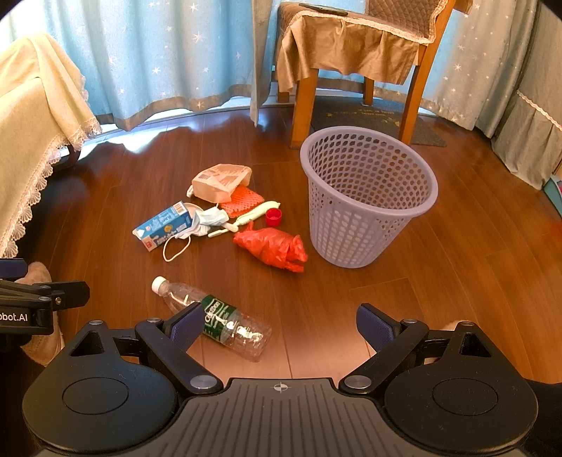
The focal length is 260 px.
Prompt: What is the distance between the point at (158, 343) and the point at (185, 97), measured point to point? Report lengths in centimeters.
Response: 97.2 centimetres.

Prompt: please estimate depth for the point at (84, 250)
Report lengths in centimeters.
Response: 52.0 centimetres.

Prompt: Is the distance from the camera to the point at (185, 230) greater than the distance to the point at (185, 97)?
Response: No.

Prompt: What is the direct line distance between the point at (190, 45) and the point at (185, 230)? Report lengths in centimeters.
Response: 63.0 centimetres.

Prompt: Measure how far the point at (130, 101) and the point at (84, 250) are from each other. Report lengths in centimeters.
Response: 53.3 centimetres.

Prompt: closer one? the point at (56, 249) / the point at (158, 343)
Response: The point at (158, 343).

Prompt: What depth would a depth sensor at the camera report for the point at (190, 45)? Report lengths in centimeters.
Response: 63.5 centimetres.

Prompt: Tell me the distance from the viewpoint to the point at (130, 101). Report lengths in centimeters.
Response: 68.8 centimetres.

